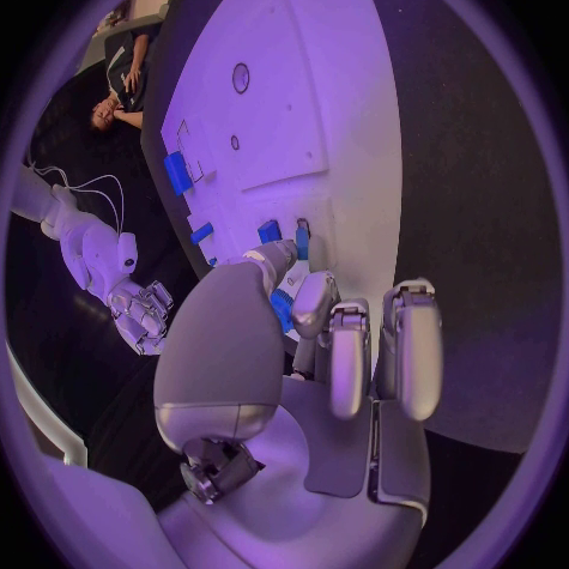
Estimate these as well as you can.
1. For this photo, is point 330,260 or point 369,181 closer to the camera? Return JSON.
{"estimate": "point 369,181"}
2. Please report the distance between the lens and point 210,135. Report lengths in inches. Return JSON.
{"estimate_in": 6.2}
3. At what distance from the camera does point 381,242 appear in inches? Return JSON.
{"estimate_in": 4.4}
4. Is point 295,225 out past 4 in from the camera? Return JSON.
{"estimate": true}
